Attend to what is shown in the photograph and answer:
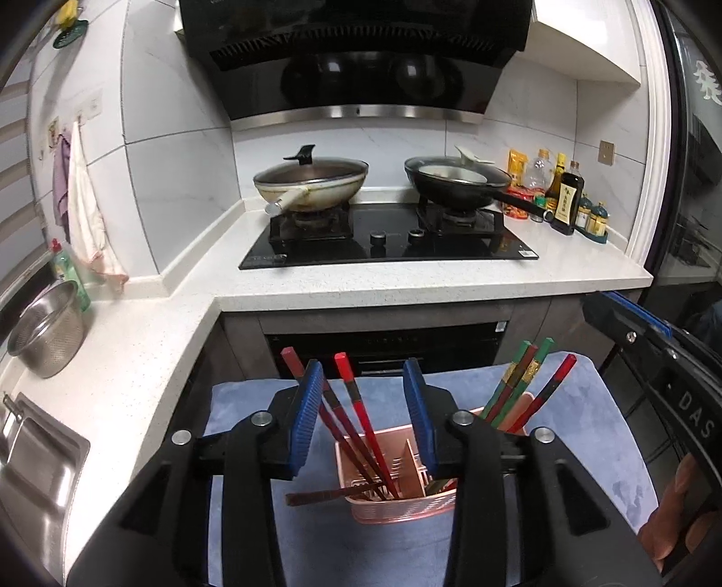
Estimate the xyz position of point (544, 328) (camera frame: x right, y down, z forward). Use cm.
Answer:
(50.8, 9.9, 64.8)

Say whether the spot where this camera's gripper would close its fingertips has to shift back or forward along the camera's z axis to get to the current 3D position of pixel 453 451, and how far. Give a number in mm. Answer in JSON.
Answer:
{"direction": "back", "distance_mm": 64}

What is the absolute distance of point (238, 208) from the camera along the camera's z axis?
93.0cm

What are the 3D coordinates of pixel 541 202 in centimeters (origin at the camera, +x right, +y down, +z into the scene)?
(67.4, -34.1, 84.4)

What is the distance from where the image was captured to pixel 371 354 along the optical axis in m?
0.66

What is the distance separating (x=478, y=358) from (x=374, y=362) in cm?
28.7

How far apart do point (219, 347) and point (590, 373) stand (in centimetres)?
77.4

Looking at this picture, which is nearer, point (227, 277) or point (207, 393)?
point (207, 393)

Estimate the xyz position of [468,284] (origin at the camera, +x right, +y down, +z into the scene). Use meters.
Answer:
(0.219, -0.018, 0.541)

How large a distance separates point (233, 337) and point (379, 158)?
773 mm

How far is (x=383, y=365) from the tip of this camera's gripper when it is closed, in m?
0.57

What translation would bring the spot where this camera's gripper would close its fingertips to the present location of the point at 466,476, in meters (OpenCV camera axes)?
(0.026, 0.011, -0.076)

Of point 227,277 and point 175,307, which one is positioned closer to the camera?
point 175,307

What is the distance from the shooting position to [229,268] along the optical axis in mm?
622

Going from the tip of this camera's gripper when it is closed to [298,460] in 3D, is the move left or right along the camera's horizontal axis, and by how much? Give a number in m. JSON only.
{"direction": "left", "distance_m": 0.018}

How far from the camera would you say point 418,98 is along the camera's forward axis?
0.73 m

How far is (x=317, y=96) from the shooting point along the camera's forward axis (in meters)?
0.72

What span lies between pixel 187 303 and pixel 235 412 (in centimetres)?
27.6

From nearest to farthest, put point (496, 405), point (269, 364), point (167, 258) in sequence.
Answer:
1. point (496, 405)
2. point (167, 258)
3. point (269, 364)

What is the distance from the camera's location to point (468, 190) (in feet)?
2.08

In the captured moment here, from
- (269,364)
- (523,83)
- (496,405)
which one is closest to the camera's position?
(496,405)

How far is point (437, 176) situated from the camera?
2.128 feet

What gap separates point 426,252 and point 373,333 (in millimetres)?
228

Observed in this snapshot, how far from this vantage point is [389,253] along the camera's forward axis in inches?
25.60

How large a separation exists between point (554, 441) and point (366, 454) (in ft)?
0.57

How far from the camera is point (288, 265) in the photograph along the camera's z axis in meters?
0.62

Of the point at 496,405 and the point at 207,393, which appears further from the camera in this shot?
the point at 207,393
